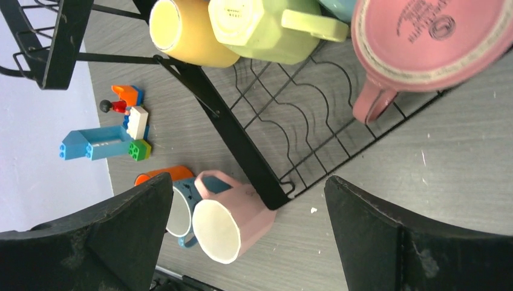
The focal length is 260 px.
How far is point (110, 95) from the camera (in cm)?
63.4
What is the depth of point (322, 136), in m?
0.328
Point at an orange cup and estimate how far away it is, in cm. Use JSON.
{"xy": [182, 170], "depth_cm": 49.6}
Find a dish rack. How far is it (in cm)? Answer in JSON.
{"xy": [284, 106], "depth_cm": 35.2}
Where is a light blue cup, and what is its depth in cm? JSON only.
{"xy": [186, 195], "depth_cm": 37.1}
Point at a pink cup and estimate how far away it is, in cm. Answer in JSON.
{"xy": [232, 216], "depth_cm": 30.8}
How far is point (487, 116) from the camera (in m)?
0.246
